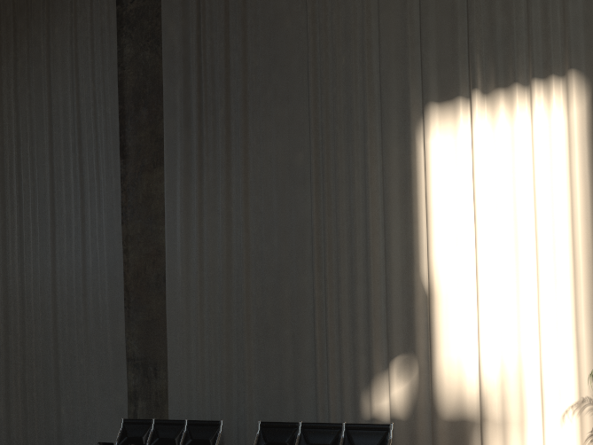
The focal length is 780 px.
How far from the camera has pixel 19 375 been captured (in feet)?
42.6

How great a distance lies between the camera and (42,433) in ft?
41.2

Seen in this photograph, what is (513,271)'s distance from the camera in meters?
8.47

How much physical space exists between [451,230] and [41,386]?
24.8 ft

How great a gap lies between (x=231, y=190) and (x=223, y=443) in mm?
3475

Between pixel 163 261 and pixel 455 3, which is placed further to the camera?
pixel 163 261

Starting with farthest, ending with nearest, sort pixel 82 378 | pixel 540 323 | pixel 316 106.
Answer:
pixel 82 378, pixel 316 106, pixel 540 323

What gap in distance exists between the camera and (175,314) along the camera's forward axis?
36.6 feet

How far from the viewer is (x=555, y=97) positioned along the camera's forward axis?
27.9 feet

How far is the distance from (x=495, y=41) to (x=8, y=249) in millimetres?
8882

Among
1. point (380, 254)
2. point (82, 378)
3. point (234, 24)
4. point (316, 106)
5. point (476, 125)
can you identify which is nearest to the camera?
point (476, 125)

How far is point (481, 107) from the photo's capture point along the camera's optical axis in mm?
8955

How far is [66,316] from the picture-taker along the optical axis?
1244cm

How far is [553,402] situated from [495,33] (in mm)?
4048

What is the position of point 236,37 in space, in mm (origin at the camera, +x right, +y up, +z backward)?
(-825, 2470, -11201)

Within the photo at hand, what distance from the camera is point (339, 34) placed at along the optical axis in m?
10.2

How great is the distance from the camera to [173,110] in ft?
38.3

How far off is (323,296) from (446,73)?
2961 mm

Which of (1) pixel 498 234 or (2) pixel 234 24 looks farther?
(2) pixel 234 24

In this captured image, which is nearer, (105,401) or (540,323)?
(540,323)

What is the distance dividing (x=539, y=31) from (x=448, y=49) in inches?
40.0

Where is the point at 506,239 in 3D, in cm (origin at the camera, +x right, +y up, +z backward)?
(227, -19, -856)

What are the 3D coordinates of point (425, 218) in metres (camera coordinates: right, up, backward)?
(1.50, 0.04, -9.21)
